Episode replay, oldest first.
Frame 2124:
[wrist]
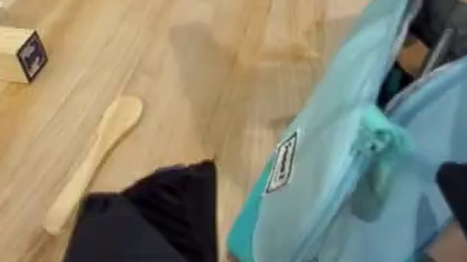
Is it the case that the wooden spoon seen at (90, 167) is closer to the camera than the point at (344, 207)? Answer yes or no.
no

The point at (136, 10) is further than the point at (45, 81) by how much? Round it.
0.06 m

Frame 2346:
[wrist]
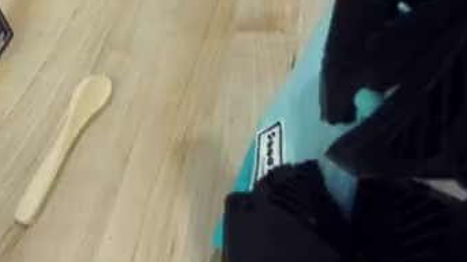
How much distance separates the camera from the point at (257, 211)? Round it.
0.13 m

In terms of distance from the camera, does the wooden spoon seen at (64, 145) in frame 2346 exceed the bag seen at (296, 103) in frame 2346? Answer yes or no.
yes

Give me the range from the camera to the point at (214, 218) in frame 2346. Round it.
0.28 m

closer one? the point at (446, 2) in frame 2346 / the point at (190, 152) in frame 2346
the point at (446, 2) in frame 2346

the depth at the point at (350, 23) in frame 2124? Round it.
0.40 m

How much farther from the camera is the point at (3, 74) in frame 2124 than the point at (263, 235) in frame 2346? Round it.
0.24 m

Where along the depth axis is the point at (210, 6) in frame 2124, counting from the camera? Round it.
0.42 m

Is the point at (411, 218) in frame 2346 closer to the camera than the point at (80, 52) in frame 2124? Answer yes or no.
yes

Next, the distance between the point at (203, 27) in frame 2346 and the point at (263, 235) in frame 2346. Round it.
0.27 m

